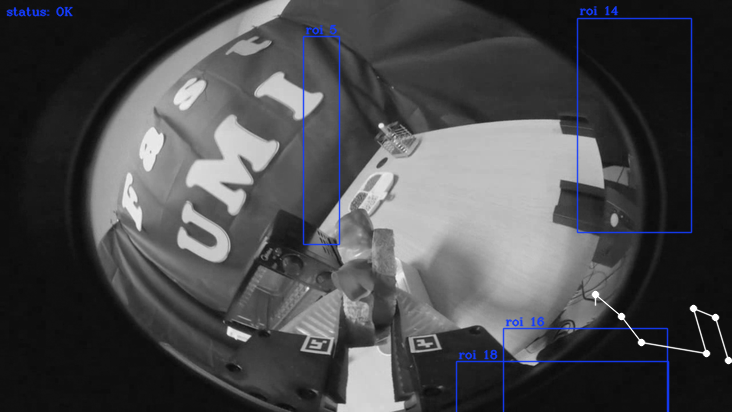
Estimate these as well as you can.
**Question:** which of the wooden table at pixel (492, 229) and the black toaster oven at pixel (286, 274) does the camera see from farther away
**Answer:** black toaster oven

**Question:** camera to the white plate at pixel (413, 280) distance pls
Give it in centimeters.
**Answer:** 22.3

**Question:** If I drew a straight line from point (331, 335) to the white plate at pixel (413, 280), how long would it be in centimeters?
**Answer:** 17.0

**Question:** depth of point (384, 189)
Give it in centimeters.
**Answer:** 48.7

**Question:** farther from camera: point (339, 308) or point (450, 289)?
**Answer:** point (450, 289)

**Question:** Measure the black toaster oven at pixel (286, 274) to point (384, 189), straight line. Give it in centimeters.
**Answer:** 33.5

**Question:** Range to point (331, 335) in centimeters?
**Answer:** 7.3

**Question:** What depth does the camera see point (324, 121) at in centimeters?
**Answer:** 64.9

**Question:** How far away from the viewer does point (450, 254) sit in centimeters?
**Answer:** 23.6

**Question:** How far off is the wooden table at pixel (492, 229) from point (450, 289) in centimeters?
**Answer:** 10.3

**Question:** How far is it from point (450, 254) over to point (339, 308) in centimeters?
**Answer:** 18.8

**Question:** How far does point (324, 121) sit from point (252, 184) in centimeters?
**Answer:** 40.5

